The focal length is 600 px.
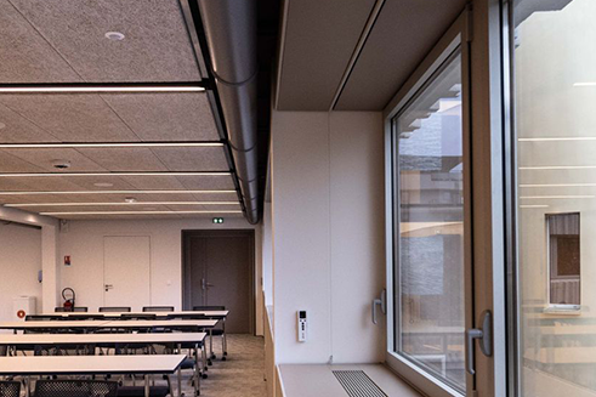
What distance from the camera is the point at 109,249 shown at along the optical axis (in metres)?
14.4

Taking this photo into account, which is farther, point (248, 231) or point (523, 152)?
point (248, 231)

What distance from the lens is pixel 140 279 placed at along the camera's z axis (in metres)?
14.4

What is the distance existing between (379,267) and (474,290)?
57.2 inches

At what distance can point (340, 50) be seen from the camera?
2.51 m

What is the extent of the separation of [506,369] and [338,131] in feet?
6.34

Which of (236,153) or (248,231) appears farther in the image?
(248,231)

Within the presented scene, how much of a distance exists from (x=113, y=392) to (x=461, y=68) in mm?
3326

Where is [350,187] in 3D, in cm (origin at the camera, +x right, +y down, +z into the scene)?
(29, -6, 346)

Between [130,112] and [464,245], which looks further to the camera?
[130,112]

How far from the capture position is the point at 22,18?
275 cm

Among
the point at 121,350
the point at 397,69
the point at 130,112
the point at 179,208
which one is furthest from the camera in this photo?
the point at 179,208

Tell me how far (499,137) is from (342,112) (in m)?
1.68

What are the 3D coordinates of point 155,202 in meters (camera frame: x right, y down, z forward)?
(-2.62, 0.08, 10.90)

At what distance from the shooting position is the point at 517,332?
1819 mm

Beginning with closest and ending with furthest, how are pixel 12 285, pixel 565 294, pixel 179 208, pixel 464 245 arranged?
pixel 565 294, pixel 464 245, pixel 179 208, pixel 12 285

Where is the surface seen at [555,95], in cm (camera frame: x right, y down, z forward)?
(69, -27, 171)

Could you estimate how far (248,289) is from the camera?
574 inches

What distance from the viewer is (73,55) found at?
3.27 metres

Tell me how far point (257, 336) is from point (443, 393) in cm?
1168

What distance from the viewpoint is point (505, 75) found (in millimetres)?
1914

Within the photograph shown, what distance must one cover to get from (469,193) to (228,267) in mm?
12994

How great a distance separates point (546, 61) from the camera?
1.78 metres
